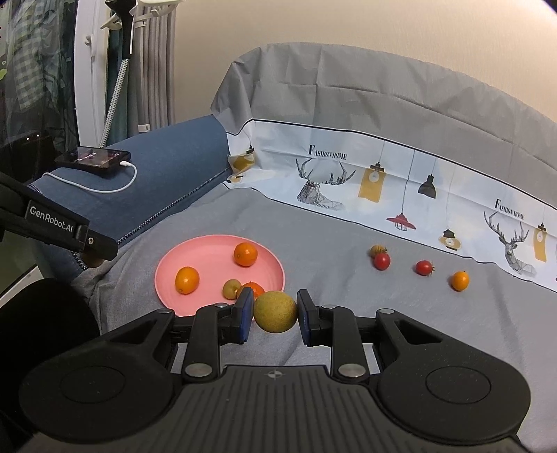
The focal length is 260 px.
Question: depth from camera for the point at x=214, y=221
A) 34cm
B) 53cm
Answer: B)

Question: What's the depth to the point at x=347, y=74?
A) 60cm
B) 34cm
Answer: A)

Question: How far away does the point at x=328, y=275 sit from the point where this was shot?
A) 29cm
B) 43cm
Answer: B)

